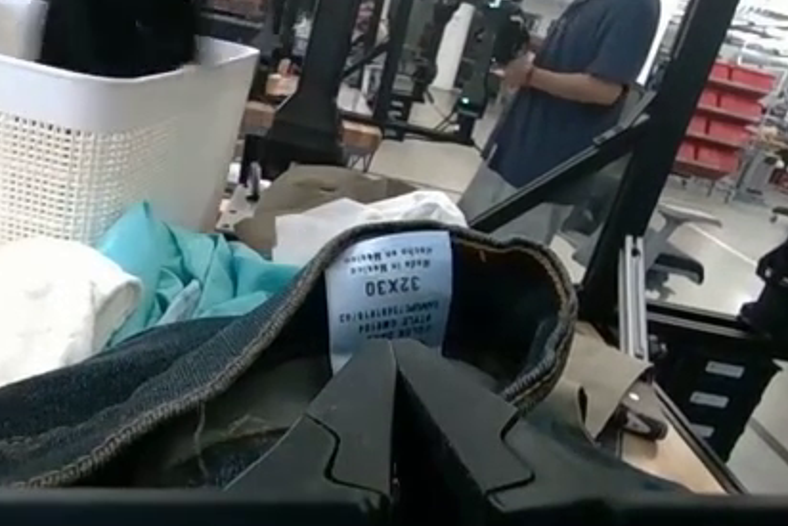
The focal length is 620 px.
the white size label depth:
0.15 metres.
